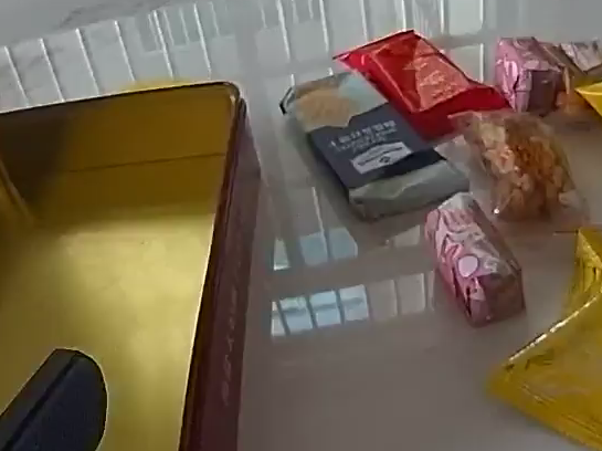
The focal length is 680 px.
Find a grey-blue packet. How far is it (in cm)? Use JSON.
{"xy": [375, 161], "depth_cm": 34.4}
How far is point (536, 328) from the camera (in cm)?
27.5
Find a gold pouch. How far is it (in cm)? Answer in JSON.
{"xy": [595, 360], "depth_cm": 24.3}
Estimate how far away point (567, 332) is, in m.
0.251
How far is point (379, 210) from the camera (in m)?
0.330
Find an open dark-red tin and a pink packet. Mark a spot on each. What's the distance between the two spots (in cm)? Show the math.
Open dark-red tin: at (225, 316), depth: about 25.4 cm
Pink packet: at (474, 261), depth: about 26.9 cm
Difference across the image: about 9.9 cm
Depth difference = 26.9 - 25.4 = 1.5 cm
Distance = sqrt(difference across the image^2 + depth difference^2) = sqrt(9.9^2 + 1.5^2) = 10.0 cm
